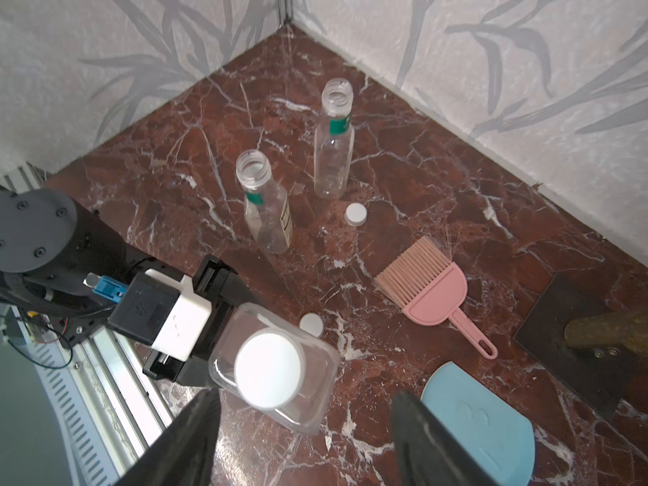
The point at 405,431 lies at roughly 85 millimeters from the camera.
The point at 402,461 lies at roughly 88 millimeters from the camera.
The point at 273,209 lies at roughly 367 millimeters from the camera.
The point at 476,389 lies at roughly 417 millimeters from the camera.
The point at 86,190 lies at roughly 528 millimeters from the camera.
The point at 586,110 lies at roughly 468 millimeters from the camera.
